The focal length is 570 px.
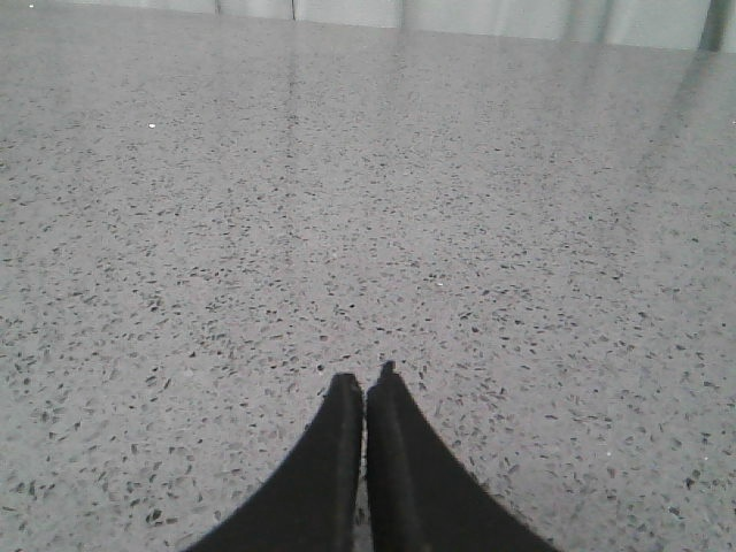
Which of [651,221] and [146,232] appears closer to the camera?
[146,232]

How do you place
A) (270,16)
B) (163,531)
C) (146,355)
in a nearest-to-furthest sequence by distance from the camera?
(163,531)
(146,355)
(270,16)

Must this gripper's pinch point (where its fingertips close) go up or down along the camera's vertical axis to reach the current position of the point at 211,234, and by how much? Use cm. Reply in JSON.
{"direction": "up", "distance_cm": 4.1}

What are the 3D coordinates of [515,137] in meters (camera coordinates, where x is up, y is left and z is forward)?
(0.072, -0.092, 0.355)

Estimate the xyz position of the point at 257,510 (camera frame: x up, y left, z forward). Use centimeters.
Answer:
(-3.1, 1.3, 6.8)

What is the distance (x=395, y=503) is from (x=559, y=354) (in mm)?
135

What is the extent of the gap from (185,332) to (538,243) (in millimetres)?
153

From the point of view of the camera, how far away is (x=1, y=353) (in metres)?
0.178

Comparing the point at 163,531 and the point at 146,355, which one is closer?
the point at 163,531

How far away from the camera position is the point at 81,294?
0.203 metres

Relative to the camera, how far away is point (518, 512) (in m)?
0.145

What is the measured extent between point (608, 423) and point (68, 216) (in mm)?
223

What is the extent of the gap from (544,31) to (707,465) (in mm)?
500

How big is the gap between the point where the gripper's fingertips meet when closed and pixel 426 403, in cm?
6.0

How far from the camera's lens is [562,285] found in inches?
8.92

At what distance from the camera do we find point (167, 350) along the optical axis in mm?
183

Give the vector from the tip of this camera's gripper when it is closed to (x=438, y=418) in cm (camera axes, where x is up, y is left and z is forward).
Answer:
(-1.6, -2.1, 5.2)

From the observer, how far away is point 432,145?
1.100 ft

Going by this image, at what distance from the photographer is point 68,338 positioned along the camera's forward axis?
0.609 feet

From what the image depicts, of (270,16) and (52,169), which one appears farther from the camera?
(270,16)

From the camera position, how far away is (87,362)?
177 mm

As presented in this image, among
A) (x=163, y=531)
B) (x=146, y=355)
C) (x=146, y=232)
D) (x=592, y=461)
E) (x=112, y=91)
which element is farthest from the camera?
(x=112, y=91)

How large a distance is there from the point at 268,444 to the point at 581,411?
94mm

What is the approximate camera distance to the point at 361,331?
0.644 ft

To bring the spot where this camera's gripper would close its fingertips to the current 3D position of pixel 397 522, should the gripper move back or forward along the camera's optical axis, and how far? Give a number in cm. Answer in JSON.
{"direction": "back", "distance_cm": 4.7}

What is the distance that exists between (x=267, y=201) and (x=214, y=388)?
11.5cm

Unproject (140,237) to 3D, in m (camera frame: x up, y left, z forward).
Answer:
(0.007, 0.094, 0.235)
